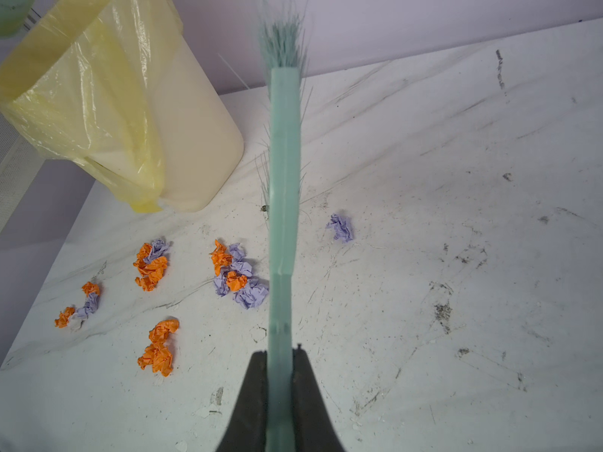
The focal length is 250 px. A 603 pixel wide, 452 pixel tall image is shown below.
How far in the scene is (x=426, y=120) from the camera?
0.380 m

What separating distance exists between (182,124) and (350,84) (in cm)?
29.5

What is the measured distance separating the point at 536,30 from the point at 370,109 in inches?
9.20

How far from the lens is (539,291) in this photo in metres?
0.273

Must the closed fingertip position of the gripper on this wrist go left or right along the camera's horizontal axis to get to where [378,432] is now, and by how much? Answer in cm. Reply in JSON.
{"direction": "right", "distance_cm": 8.4}

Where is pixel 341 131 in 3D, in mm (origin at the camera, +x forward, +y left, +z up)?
(419, -63, 145)

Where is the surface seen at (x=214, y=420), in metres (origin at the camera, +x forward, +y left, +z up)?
(0.309, 0.108, -0.223)

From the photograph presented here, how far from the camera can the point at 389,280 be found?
314mm

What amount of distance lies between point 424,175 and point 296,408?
34.2 centimetres

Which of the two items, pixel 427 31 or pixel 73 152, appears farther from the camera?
pixel 427 31

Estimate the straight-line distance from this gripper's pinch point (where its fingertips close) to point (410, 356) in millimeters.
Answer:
235

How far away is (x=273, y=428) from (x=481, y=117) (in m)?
0.419

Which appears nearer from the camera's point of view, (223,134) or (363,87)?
(223,134)

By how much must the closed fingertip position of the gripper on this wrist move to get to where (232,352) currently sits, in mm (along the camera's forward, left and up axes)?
(240, 82, -109)

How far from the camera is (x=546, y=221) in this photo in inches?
11.55

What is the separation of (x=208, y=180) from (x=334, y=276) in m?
0.252

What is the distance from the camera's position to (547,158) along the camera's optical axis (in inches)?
12.45

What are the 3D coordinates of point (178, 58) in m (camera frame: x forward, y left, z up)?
(0.296, 0.152, 0.195)

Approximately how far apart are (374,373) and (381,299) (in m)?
0.073

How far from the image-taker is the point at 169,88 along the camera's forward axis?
0.294 meters

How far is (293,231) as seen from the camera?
8.5cm

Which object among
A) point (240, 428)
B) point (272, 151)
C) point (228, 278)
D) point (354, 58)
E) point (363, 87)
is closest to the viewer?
point (240, 428)

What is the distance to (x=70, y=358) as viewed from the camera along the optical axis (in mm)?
410

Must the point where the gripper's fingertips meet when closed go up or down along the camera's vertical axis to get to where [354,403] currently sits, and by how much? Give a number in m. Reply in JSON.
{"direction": "down", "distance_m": 0.125}

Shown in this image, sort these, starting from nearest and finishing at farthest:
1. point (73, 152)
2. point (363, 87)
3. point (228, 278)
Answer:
point (73, 152)
point (228, 278)
point (363, 87)

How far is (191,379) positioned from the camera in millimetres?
336

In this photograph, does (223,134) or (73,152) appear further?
(223,134)
